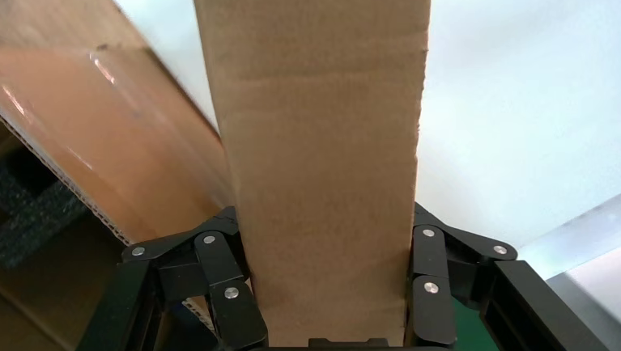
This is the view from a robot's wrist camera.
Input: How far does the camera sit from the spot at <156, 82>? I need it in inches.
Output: about 12.9 inches
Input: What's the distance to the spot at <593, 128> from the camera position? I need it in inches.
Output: about 15.8 inches
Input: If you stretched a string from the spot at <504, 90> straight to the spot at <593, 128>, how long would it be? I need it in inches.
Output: about 4.7 inches
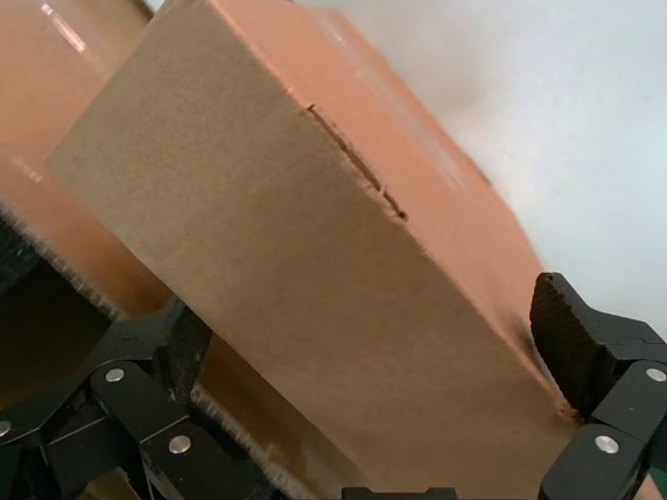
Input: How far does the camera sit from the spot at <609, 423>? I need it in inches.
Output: about 3.5 inches
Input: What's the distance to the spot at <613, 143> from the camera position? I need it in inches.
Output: about 13.4 inches
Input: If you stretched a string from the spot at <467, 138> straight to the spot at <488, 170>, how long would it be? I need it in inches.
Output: about 1.1 inches
